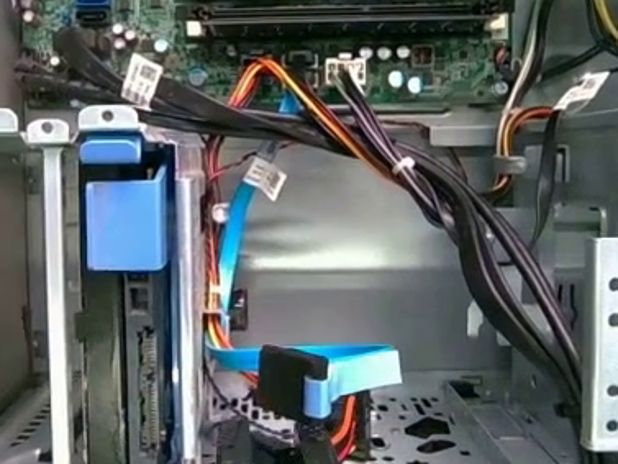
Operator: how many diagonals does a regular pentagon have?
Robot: five
Operator: Kindly provide the distance between pixel (172, 363) and the point seen at (128, 335). I need it in centimetres. Round it. Say it as you would aloud.
Robot: Two centimetres
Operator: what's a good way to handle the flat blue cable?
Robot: hold it by its connector and avoid creasing or yanking the ribbon.
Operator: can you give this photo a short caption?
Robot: cables inside an open computer case
Operator: distance between pixel (294, 71) and pixel (128, 35) (centimetres)? Round it. Say it as you would aloud.
Robot: Eight centimetres
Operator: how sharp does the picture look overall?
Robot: a bit soft and grainy
